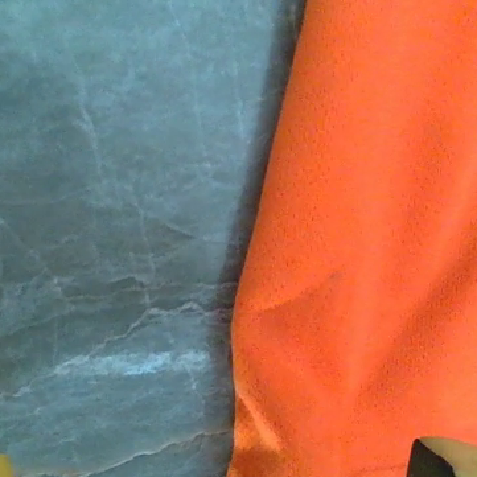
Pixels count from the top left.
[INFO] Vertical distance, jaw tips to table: 1.4 inches
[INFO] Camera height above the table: 4.4 inches
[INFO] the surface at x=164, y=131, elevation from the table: 0.0 inches
